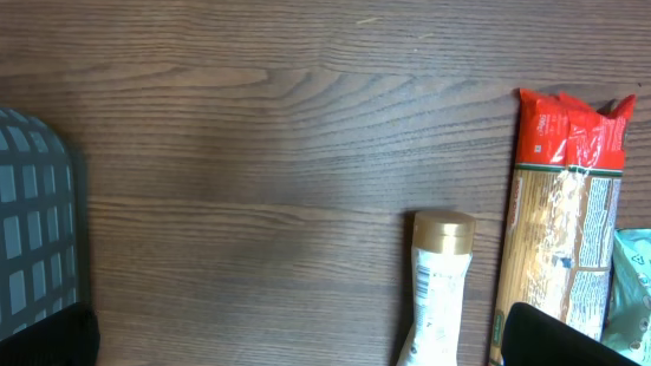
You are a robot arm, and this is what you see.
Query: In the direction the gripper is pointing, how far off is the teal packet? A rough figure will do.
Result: 17 cm ahead.
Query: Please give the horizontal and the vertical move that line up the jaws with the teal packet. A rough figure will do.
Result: 29 cm right and 18 cm down.
